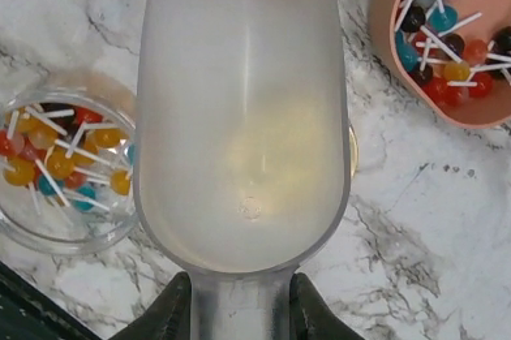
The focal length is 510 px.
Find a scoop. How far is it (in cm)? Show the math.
Pixel: (244, 153)
Edge pixels: (141, 220), (339, 220)
Size in pixels = 339 - 141 = 198 px
Actual size ≈ 5.0 cm
Distance = focal length × actual size / size in pixels = 510 × 5.0 / 198 = 12.9 cm
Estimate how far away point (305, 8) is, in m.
0.138
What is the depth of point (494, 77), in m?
0.300
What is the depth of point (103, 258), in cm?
33.3
